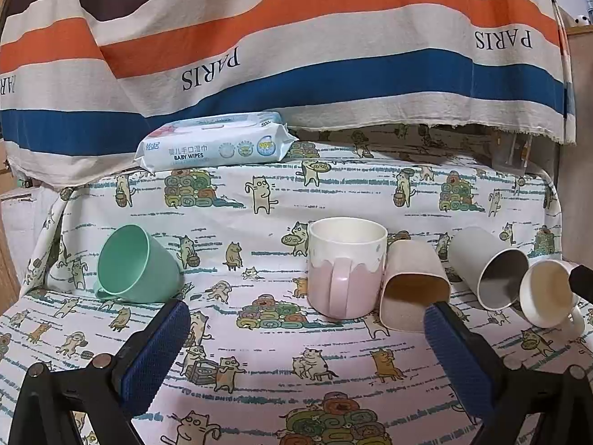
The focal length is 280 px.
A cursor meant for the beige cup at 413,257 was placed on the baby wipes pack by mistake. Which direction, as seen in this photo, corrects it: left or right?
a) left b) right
b
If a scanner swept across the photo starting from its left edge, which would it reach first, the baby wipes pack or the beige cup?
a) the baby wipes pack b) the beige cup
a
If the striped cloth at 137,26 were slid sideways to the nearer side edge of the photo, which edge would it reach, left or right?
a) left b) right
a
